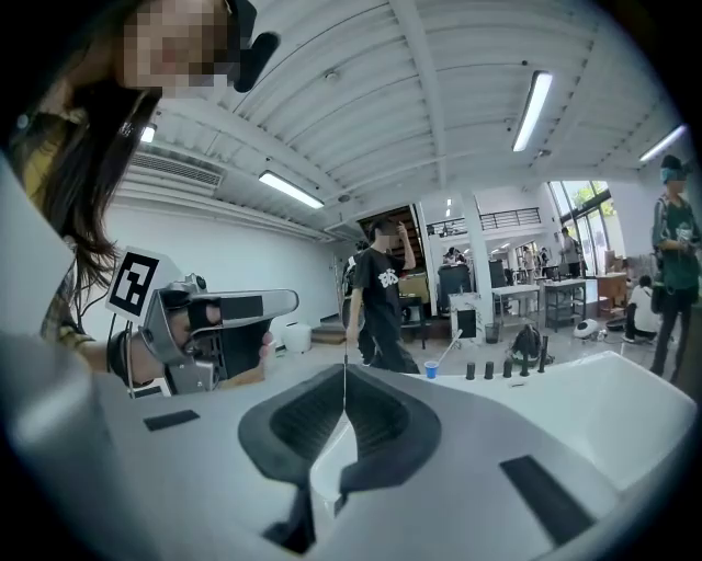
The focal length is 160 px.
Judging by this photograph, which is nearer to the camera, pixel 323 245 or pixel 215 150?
pixel 215 150

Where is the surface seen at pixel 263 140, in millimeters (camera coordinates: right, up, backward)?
(-878, 1504, -1312)

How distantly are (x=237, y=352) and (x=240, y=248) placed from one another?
307.1 centimetres

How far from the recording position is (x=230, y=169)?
152.0cm

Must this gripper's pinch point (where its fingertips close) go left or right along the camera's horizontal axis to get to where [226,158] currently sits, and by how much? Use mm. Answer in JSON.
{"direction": "left", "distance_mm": 1486}

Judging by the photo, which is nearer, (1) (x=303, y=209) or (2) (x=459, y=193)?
(2) (x=459, y=193)

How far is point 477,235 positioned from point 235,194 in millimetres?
4123

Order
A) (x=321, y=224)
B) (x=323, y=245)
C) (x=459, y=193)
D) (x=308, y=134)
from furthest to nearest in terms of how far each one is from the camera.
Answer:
1. (x=323, y=245)
2. (x=321, y=224)
3. (x=459, y=193)
4. (x=308, y=134)

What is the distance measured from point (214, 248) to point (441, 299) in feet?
13.45

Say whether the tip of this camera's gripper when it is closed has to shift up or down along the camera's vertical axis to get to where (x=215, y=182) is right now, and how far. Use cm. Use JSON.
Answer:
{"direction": "up", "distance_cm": 134.1}

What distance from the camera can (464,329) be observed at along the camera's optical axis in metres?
2.09

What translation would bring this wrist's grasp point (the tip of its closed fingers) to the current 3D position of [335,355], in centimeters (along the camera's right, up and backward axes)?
(-20.1, -120.0, -260.7)

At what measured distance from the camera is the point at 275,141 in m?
1.44

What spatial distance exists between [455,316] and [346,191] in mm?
2530

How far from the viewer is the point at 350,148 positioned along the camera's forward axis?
5.865 feet

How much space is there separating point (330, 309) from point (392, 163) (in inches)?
148.70

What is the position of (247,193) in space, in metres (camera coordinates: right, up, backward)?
(-1.660, 1.496, -2.313)

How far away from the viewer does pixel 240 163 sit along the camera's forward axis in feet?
5.44

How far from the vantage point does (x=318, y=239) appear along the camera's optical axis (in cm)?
434.0

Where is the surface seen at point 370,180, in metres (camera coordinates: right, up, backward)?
(0.341, 1.525, -2.206)

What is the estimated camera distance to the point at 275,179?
1.72 meters

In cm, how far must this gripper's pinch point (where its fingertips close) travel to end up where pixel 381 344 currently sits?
116.5

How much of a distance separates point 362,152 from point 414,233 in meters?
2.47

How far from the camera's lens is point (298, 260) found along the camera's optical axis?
3821 mm

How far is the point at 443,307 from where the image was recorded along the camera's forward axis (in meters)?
2.91

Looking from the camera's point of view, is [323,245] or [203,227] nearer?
[203,227]

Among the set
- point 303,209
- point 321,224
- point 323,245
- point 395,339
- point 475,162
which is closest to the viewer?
point 395,339
